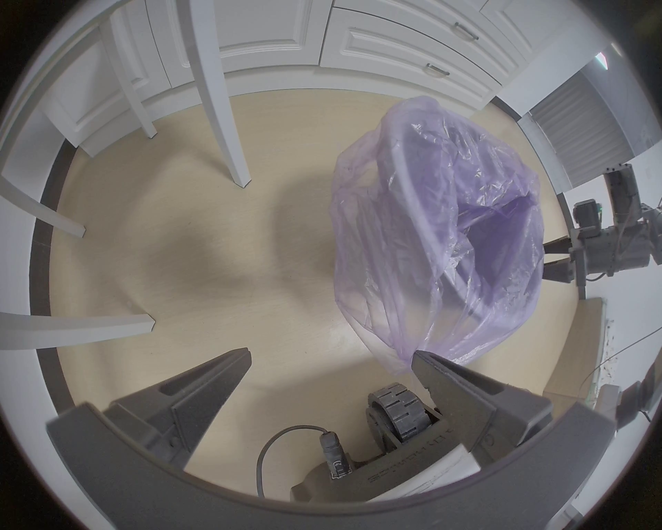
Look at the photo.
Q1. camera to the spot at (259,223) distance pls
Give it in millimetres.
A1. 312

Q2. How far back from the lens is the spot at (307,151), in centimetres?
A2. 36.2

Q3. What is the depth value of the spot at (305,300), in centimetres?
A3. 30.7

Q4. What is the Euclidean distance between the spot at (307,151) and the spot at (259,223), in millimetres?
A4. 205

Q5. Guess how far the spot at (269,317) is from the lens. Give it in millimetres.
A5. 289

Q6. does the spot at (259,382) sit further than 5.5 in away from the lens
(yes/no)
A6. yes

